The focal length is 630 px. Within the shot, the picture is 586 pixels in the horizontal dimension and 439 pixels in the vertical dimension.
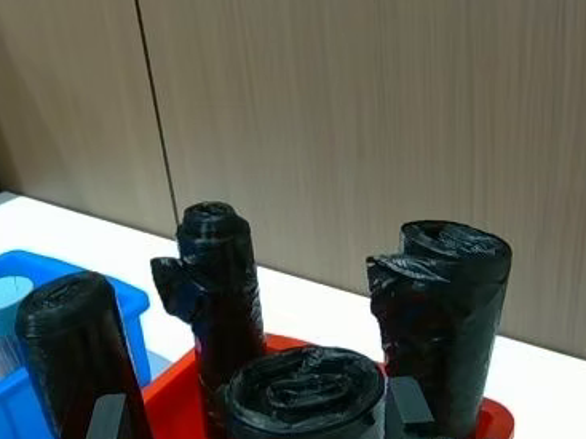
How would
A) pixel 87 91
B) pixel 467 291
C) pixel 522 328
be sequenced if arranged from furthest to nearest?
pixel 87 91
pixel 522 328
pixel 467 291

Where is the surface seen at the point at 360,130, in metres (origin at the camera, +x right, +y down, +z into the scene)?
(0.051, -0.070, 0.494)

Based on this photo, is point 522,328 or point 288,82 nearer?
point 522,328

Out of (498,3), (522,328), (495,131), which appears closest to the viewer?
(498,3)

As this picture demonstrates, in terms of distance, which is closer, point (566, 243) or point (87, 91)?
point (566, 243)

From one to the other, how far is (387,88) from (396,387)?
0.32 metres

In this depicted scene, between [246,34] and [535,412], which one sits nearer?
[535,412]

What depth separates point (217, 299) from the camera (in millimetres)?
320

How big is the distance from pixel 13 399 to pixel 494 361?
325 millimetres

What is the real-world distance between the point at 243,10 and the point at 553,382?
0.36 meters

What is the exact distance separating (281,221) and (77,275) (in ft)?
1.10

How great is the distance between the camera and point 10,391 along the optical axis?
35.6 cm

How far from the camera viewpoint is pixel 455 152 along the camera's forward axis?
0.45m

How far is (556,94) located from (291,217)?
9.99 inches

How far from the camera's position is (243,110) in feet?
1.84

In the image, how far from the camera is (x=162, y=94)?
62.1 cm

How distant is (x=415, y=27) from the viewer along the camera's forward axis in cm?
43.5

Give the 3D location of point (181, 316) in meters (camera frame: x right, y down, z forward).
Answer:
(-0.060, 0.052, 0.334)

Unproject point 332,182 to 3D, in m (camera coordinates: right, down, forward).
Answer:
(0.033, -0.031, 0.531)

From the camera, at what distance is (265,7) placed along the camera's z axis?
0.50 metres

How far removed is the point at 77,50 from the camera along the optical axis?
67.8 cm

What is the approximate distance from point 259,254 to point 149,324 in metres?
0.13

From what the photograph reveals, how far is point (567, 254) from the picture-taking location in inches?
17.03
